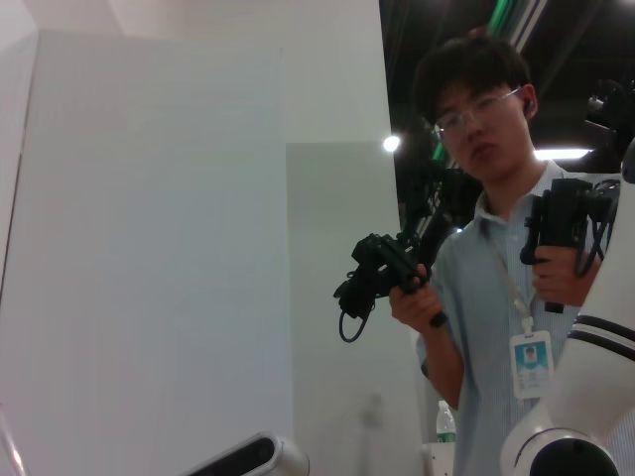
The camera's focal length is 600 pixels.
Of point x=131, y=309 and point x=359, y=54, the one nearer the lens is point x=131, y=309.
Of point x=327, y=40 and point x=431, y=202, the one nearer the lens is point x=431, y=202.
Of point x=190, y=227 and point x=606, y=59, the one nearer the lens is point x=190, y=227.
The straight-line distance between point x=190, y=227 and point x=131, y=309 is 14 cm.
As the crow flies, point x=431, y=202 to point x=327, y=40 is 107 cm.
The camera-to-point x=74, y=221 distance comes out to 83 cm.
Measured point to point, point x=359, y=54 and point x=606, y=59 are 220 cm apart.
